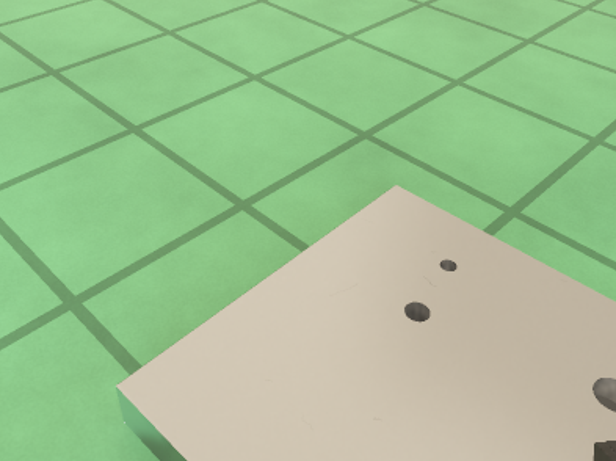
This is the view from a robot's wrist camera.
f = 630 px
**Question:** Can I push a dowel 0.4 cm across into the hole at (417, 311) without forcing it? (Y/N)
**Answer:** Y

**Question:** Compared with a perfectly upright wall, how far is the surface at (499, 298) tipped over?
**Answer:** approx. 90°

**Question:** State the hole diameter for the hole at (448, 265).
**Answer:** approx. 0.4 cm

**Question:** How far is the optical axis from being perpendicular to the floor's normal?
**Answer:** approx. 41°

